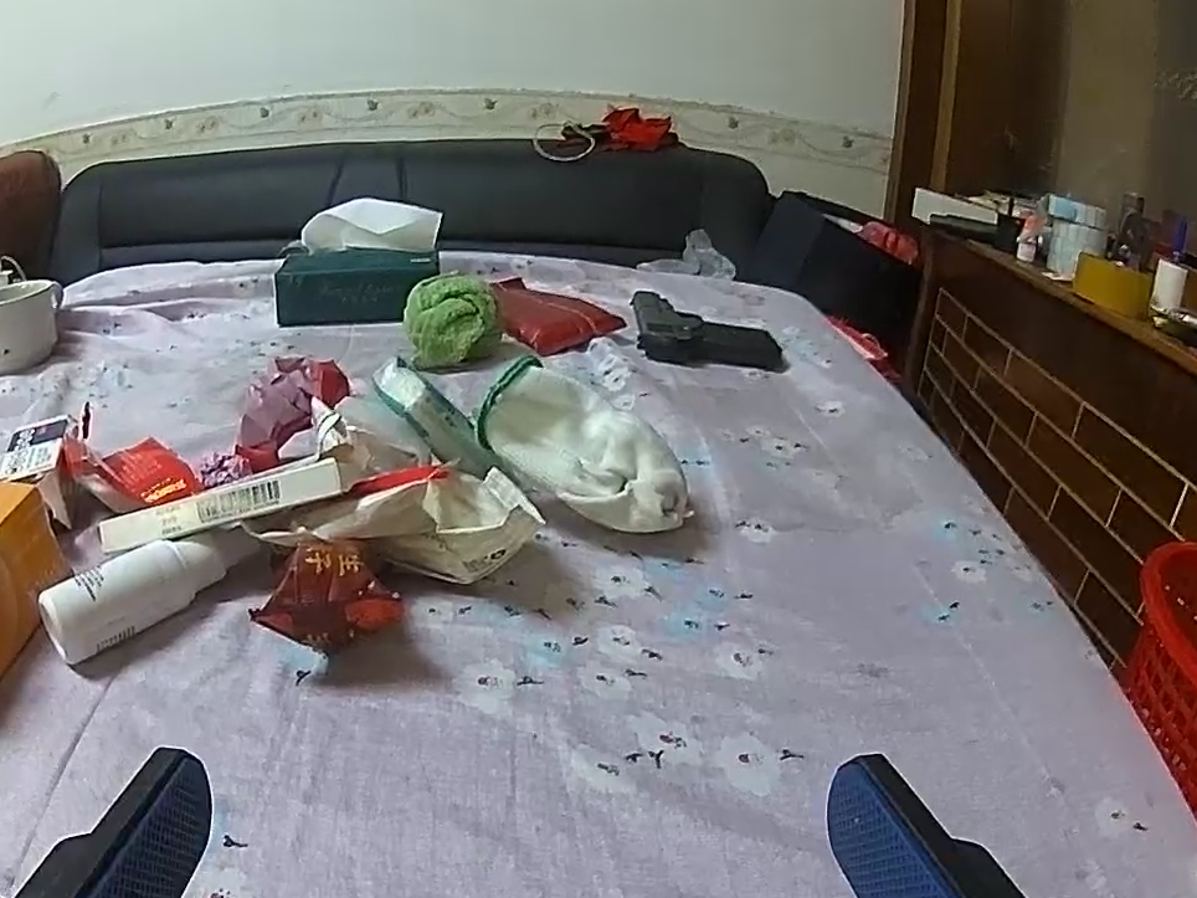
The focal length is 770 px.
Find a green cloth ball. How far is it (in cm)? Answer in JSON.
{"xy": [453, 317], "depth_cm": 52.5}
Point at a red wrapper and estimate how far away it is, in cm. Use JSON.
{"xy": [324, 599], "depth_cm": 25.2}
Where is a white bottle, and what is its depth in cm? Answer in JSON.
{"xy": [137, 596], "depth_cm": 26.6}
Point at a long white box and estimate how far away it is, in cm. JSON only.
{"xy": [216, 508], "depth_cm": 28.9}
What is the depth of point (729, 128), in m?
1.624
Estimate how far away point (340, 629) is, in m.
0.260
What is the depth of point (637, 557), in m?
0.344
